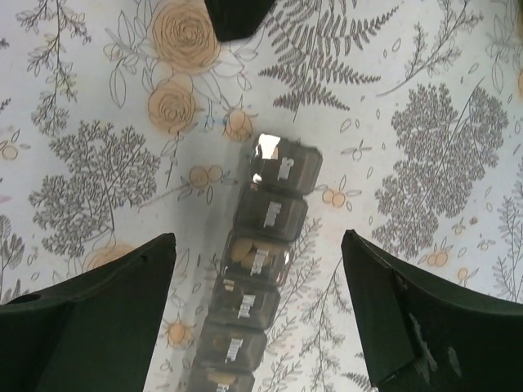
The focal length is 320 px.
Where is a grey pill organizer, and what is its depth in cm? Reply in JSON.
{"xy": [283, 167], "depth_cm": 17.8}
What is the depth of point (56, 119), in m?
0.174
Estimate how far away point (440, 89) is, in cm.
21.2
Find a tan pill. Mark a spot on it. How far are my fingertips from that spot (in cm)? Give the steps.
Where the fingertips would meet: pixel (258, 240), depth ≈ 14.9 cm
Tan pill: pixel (242, 247), depth ≈ 18.1 cm
Ahead = object depth - fingertip depth = 18.1 - 14.9 = 3.2 cm
Right of the fingertips ≈ -1.0 cm
Down from the fingertips ≈ 0.8 cm
Total distance = √(ahead² + right² + down²) = √(3.2² + (-1.0)² + 0.8²) = 3.4 cm
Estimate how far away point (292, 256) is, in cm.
21.2
